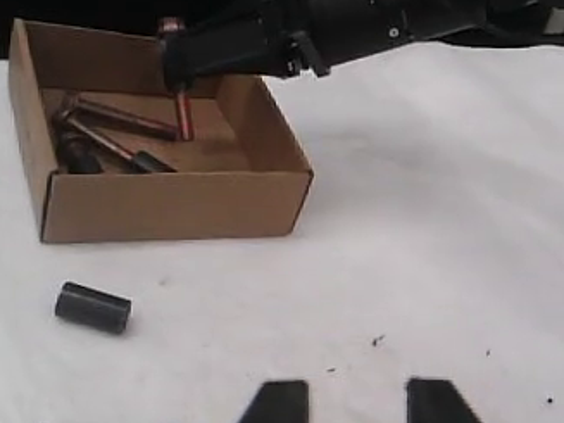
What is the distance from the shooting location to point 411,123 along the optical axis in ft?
2.226

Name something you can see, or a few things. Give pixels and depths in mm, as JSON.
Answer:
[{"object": "cardboard box", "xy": [175, 202], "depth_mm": 476}]

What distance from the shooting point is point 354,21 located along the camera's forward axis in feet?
1.477

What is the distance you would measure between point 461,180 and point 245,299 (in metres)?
0.234

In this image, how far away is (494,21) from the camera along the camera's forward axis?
17.56 inches

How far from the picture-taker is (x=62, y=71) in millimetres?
574

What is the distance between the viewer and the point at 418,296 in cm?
51.6

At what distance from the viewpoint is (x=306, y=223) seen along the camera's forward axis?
543 millimetres

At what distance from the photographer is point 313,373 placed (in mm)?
447

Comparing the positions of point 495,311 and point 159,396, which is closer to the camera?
point 159,396

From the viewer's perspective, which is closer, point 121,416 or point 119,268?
point 121,416

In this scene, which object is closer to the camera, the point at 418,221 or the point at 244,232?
the point at 244,232

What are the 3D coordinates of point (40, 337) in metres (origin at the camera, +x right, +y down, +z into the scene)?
(-0.115, 0.060, 0.420)

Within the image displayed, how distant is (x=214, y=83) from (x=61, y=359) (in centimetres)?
26.0

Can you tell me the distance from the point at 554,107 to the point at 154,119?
1.288ft

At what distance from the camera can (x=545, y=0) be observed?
1.396 ft

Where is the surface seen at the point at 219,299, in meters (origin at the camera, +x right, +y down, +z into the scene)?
(-0.034, 0.048, 0.471)

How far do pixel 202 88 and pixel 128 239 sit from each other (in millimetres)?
165
